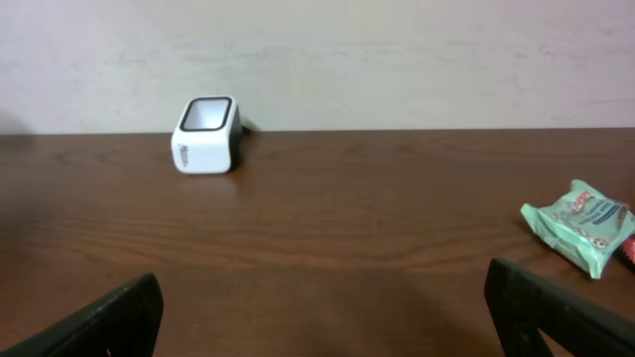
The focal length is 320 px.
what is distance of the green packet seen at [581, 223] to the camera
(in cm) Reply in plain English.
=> The distance between the lens and the green packet seen at [581, 223] is 31.0cm.
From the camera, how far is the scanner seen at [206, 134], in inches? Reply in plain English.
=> In this image, the depth of the scanner seen at [206, 134] is roughly 18.0in.
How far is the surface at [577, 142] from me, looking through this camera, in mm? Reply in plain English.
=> The depth of the surface at [577, 142] is 520mm.
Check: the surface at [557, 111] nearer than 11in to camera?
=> nope
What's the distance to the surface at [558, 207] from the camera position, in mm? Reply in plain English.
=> The z-distance from the camera to the surface at [558, 207] is 341mm.
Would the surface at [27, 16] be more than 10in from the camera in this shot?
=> yep
